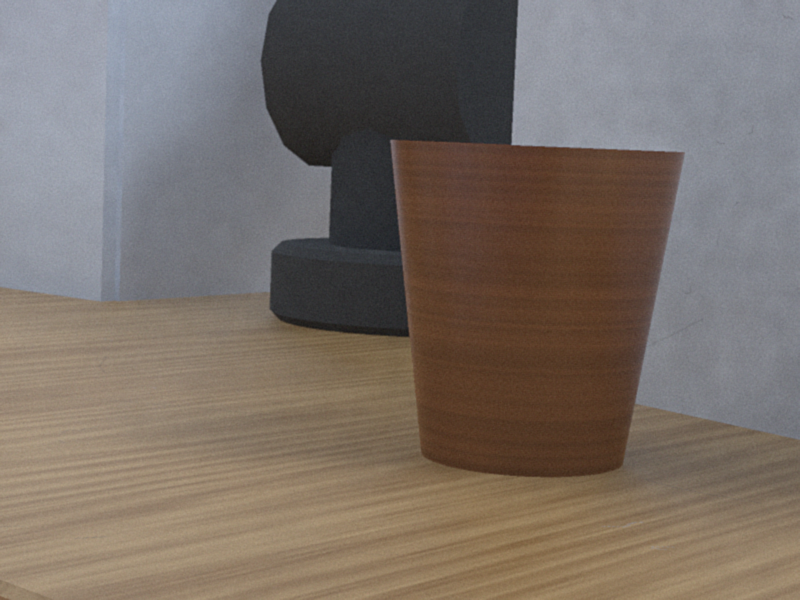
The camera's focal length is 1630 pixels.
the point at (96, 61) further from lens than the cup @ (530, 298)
yes
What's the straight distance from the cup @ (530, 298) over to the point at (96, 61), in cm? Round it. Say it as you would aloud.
forty-four centimetres
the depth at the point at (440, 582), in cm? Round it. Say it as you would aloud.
thirty-one centimetres
